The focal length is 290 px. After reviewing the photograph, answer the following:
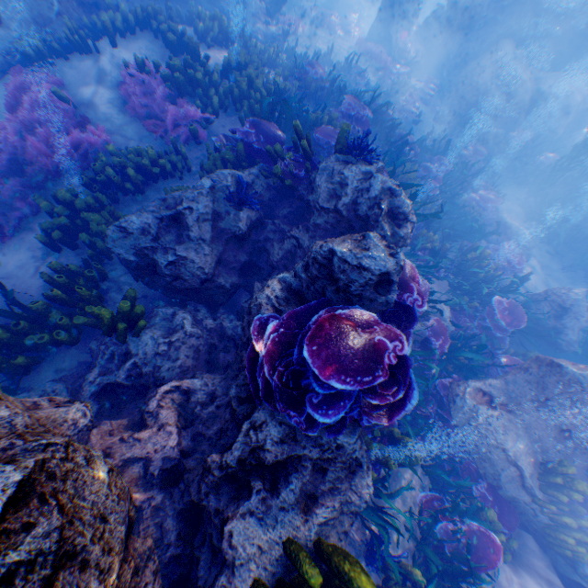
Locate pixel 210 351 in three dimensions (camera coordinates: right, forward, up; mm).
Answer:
(-1310, 4633, -905)

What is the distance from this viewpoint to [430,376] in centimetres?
700

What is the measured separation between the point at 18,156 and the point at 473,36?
1968cm

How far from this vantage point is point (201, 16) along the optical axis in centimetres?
868

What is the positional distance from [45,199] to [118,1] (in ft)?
21.9

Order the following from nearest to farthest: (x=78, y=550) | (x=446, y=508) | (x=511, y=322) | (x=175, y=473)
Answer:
(x=78, y=550)
(x=175, y=473)
(x=446, y=508)
(x=511, y=322)

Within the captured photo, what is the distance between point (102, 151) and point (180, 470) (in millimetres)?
6610

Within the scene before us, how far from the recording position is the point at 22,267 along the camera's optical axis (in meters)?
5.57

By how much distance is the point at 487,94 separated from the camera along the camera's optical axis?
1405 centimetres

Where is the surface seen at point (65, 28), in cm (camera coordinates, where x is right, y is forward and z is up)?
(-565, 728, 659)

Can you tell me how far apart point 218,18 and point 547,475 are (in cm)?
1413

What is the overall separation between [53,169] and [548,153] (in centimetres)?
1854

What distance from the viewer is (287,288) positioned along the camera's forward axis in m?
3.82

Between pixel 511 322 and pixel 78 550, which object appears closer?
pixel 78 550

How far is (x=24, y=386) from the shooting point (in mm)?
4352

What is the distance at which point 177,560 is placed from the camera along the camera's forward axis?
2.61 meters

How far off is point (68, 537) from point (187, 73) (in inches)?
334

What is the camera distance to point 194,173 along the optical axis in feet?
21.7

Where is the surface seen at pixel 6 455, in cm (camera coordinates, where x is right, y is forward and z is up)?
(-128, 131, -72)

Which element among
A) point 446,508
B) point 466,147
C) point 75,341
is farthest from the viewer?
point 466,147

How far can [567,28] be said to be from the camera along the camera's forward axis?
13.4 meters

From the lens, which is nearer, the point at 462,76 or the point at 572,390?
the point at 572,390

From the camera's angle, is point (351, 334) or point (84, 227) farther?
point (84, 227)
